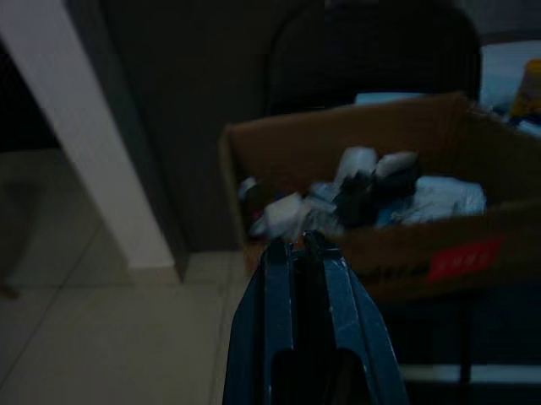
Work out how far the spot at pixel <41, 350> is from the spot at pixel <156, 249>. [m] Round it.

0.41m

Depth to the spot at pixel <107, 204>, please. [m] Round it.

0.90m

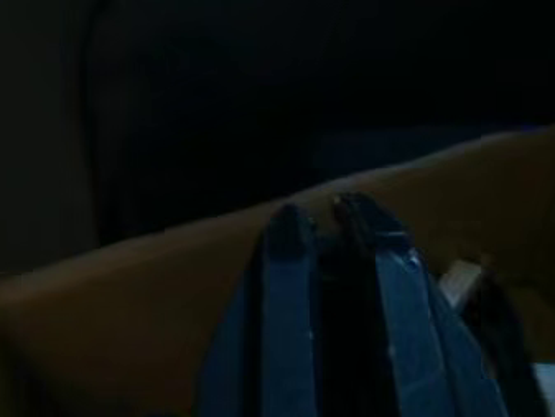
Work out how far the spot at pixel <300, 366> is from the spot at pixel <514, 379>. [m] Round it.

0.38m

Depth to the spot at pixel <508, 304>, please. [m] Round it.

0.50m

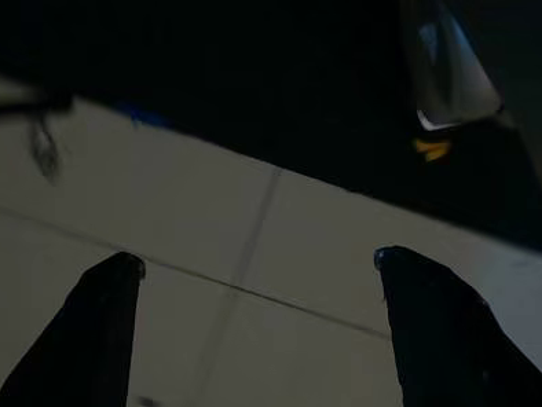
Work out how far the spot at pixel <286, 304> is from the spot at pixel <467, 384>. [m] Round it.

0.74m

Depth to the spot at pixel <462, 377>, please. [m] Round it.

0.08m

